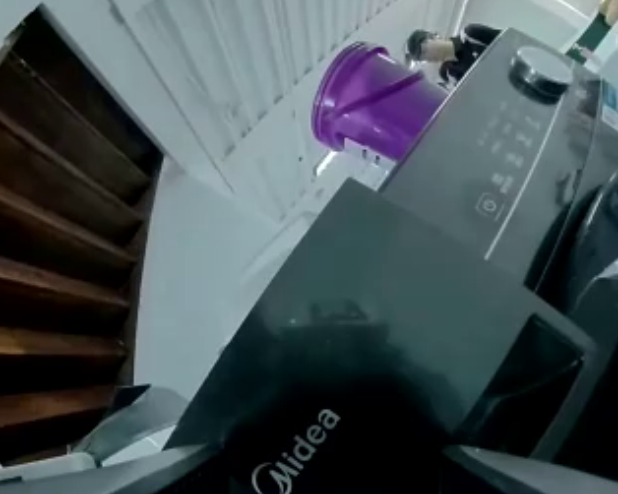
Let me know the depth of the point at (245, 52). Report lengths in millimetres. 2187
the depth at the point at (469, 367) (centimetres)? 8.1
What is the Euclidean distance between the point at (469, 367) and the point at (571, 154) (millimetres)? 256
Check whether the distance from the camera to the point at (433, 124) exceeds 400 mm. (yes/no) No.
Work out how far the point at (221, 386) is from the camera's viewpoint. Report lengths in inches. 3.3
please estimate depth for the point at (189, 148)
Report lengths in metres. 2.009
